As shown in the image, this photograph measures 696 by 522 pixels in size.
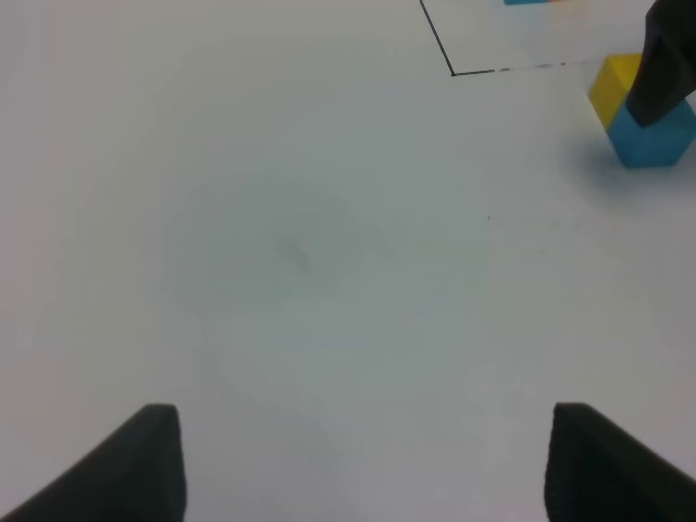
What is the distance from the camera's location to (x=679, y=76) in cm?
36.7

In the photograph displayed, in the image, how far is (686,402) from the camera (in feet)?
1.196

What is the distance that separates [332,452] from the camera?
0.346 meters

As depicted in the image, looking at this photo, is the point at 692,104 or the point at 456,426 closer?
the point at 456,426

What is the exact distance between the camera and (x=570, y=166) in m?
0.459

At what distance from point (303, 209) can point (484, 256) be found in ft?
0.395

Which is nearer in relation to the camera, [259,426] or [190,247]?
[259,426]

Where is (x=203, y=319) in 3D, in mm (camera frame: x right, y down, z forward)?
(-84, 36, 388)

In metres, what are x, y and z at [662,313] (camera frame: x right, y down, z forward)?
(0.187, 0.033, 0.395)

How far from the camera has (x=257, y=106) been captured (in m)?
0.488

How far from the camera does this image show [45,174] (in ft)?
1.470

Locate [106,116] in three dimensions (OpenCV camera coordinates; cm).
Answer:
(-17.3, -10.1, 47.9)

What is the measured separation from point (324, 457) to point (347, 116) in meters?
0.249

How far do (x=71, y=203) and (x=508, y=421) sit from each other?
0.304 meters

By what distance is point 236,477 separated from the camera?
0.338 meters

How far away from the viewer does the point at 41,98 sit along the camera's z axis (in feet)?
1.601

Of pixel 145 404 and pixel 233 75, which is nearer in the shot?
pixel 145 404

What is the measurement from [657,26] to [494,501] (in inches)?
10.65

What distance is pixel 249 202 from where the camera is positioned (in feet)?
1.436

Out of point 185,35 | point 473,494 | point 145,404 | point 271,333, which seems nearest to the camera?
point 473,494

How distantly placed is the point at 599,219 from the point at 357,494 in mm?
237

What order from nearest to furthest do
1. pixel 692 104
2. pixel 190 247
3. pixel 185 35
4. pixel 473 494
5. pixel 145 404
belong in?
1. pixel 473 494
2. pixel 145 404
3. pixel 190 247
4. pixel 692 104
5. pixel 185 35

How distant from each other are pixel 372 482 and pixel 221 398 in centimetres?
9.3
